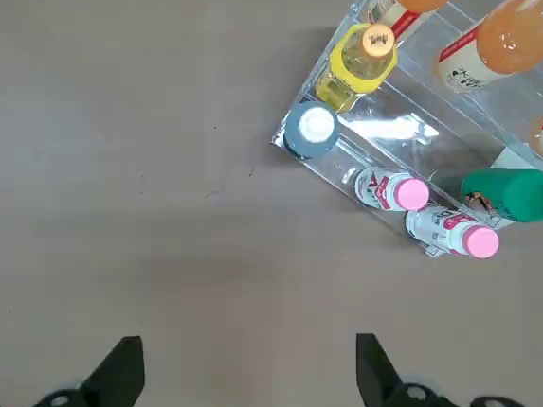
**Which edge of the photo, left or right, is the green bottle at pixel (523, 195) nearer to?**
right

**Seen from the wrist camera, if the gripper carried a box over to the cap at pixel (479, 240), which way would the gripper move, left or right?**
right

